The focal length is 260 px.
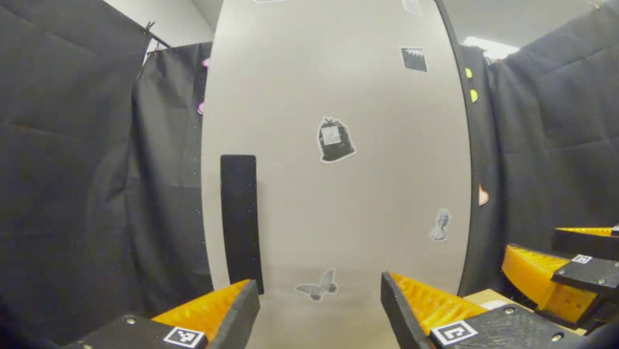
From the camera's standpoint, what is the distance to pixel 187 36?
1908 millimetres

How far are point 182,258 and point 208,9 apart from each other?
280.4cm

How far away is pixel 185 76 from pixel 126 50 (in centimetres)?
37.7

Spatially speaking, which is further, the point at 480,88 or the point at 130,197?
the point at 480,88

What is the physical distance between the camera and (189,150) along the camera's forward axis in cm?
99.2

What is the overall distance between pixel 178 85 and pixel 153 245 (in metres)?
0.86

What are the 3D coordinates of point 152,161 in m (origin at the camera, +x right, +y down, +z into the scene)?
(-0.683, -0.042, 0.941)

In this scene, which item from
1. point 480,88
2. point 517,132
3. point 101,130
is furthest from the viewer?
point 480,88

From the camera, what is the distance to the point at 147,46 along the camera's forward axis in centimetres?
101.3

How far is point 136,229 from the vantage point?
0.88 meters

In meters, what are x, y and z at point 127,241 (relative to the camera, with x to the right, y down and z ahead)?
(-0.772, 0.353, 0.836)

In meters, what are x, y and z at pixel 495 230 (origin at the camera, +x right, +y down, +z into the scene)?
(0.794, 0.303, 0.849)

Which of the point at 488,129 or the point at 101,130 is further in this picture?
the point at 488,129

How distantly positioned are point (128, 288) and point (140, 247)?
231 mm

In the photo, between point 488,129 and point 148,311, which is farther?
point 488,129

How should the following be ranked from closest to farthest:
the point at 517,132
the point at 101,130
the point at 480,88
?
the point at 101,130
the point at 517,132
the point at 480,88

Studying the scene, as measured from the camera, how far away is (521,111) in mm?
921

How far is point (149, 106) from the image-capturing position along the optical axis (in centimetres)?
98.1

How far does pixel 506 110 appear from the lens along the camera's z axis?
96.3 cm

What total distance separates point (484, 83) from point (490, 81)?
0.185 feet

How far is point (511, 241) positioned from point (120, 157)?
5.669 ft

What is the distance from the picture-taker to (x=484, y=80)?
1.07 meters

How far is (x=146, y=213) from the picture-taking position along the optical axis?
90.4 cm
